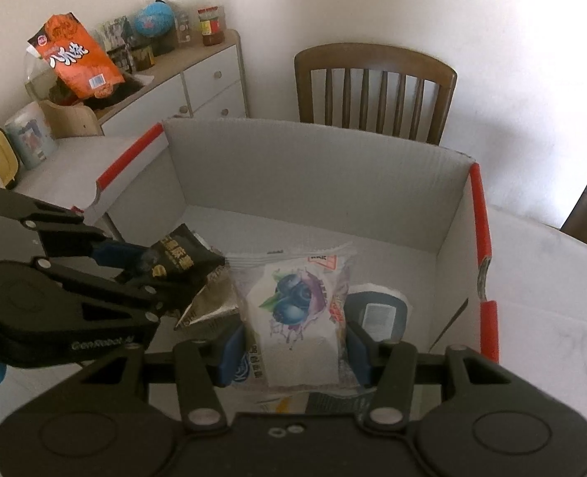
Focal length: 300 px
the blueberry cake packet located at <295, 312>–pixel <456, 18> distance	90.9 centimeters
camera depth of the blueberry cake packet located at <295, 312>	12.8 centimeters
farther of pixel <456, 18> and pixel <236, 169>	Pixel <456, 18>
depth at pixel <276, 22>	80.1 centimeters
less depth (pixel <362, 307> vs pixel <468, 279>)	Pixel <468, 279>
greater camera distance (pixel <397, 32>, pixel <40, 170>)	Pixel <397, 32>
